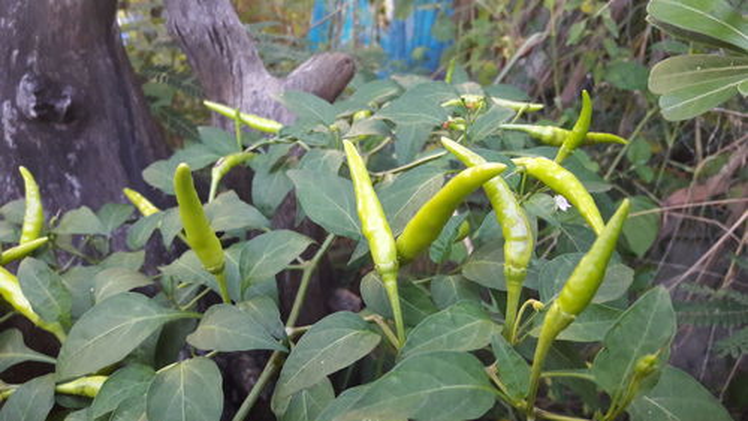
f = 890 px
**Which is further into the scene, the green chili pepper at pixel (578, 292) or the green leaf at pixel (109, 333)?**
the green leaf

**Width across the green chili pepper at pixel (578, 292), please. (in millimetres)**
around 10 mm

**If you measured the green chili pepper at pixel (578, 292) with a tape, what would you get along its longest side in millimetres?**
around 75 mm

